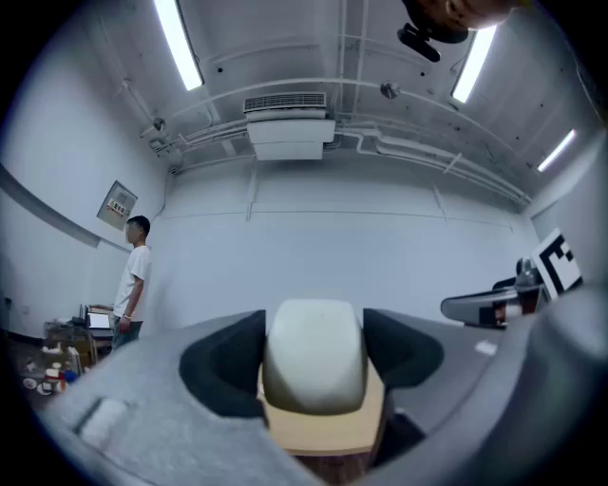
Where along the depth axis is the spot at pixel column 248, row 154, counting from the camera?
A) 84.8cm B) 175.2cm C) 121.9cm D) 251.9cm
B

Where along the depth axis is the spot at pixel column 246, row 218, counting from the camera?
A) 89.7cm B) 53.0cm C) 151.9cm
C

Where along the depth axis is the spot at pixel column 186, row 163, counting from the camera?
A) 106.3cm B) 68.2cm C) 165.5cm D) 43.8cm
C

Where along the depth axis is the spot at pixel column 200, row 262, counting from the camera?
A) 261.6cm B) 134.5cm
B

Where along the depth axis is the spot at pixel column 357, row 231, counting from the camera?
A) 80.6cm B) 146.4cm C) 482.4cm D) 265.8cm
B

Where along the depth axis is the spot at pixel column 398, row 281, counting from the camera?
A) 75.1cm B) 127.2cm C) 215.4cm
B

